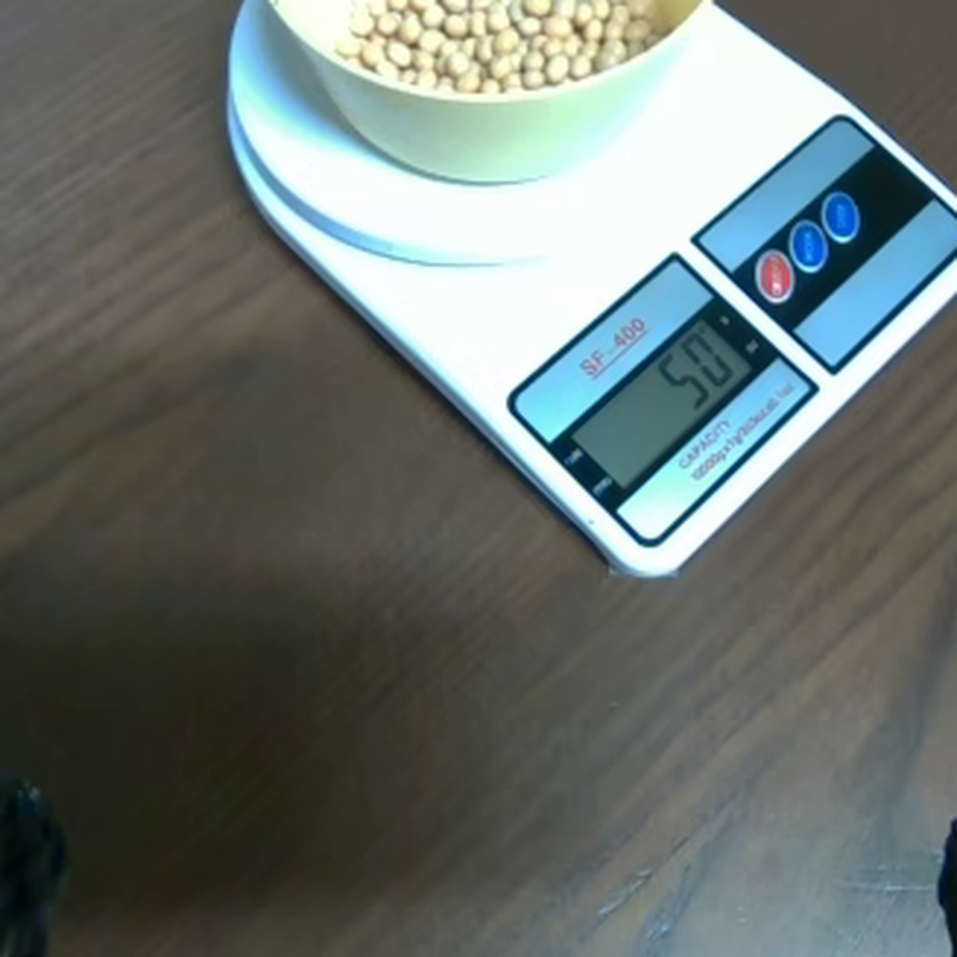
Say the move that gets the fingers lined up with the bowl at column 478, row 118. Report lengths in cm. 1 left, 6 up
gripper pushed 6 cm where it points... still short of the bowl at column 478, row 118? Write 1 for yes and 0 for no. 1
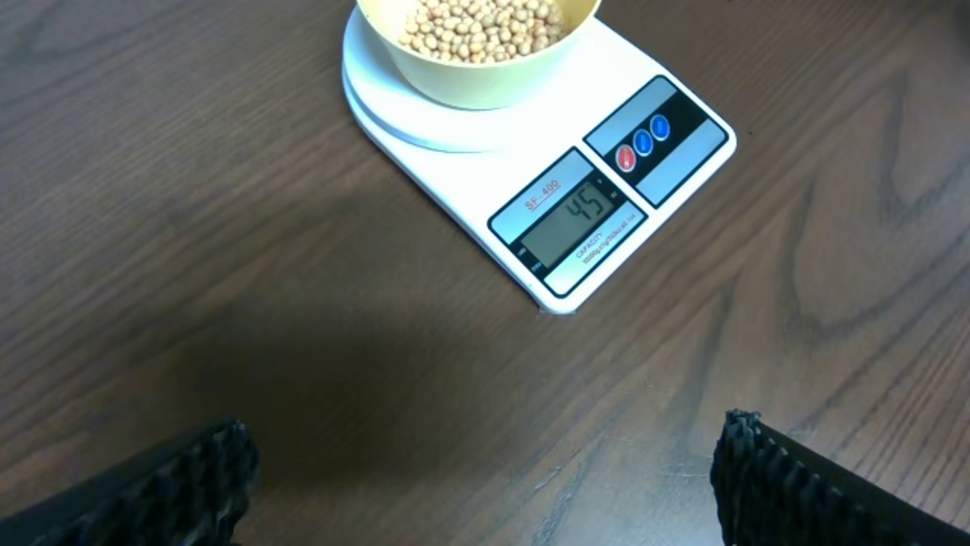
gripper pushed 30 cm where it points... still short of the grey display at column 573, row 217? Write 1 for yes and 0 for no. 0
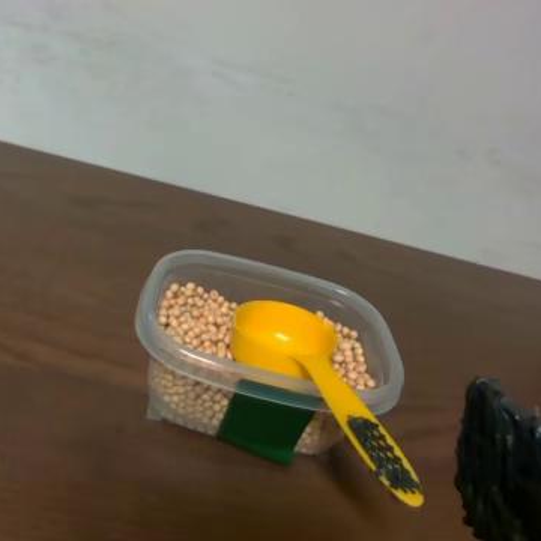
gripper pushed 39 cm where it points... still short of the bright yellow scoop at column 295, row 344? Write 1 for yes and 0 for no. 0
